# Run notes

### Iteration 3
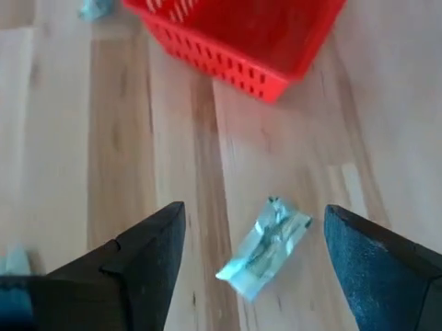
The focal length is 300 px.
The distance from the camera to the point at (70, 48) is 23 centimetres.

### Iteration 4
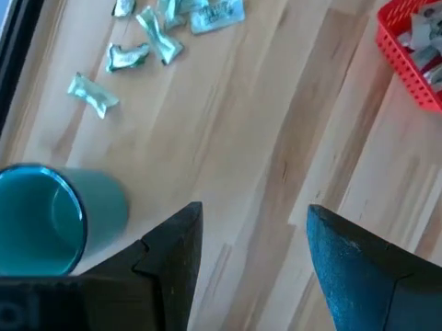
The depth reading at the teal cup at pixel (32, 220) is 33 centimetres.
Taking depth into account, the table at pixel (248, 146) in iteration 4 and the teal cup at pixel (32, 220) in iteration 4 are 25 centimetres apart.
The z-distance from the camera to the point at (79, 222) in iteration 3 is 19 centimetres.
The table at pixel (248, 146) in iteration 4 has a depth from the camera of 33 centimetres.
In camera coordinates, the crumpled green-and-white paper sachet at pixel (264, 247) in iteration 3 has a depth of 18 centimetres.
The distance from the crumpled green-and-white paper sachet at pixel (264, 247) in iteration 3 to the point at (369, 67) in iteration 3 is 15 centimetres.
